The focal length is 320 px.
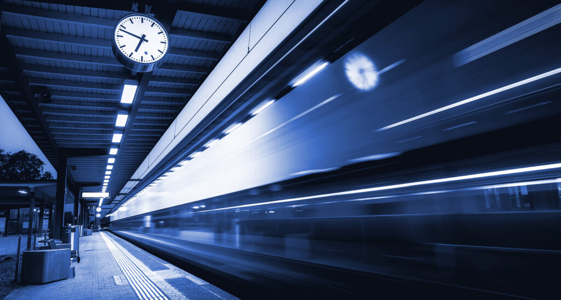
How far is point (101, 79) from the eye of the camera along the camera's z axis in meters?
7.68

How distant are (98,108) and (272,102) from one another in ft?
26.4

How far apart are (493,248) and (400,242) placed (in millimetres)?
456

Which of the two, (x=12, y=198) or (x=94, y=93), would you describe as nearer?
(x=94, y=93)

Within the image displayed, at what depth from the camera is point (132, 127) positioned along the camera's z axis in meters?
11.0

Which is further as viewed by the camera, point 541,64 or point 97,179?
point 97,179

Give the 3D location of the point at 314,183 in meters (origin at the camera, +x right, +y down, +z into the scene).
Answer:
(0.25, 0.25, 2.39)

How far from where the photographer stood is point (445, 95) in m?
1.57

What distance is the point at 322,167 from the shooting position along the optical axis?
7.61 feet

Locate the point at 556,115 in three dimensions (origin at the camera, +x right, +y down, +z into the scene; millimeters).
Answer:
(1019, -126, 1178)

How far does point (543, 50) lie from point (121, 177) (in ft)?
81.7

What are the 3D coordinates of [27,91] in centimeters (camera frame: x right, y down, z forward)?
(-594, -138, 748)

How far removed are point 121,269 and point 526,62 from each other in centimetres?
673

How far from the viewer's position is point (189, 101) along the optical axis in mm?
8508

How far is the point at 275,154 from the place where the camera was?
2.99 m

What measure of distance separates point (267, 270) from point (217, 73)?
443cm

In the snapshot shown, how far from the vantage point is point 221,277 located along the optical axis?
3.97 m

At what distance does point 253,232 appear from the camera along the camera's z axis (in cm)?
324

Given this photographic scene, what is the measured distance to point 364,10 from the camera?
2164mm

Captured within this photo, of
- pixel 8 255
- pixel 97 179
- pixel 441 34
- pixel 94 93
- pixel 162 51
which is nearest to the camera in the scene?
pixel 441 34

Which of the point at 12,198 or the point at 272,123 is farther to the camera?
the point at 12,198

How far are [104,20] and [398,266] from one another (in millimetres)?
5832

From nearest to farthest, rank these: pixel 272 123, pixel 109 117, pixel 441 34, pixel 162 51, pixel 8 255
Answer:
pixel 441 34 < pixel 272 123 < pixel 162 51 < pixel 109 117 < pixel 8 255
